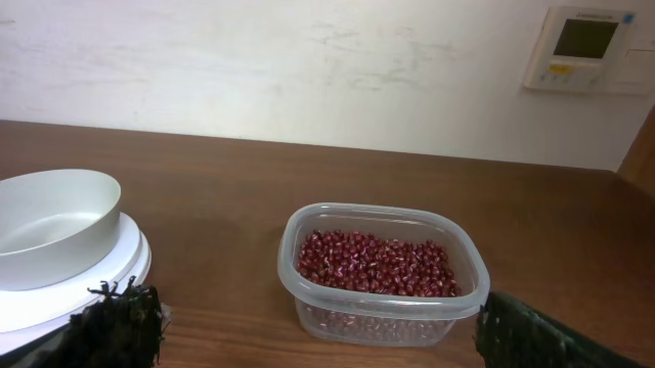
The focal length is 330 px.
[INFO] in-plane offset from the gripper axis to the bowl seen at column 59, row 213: left 255 millimetres / down 86 millimetres
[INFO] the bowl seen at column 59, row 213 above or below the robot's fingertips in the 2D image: above
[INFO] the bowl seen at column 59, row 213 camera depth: 315 millimetres
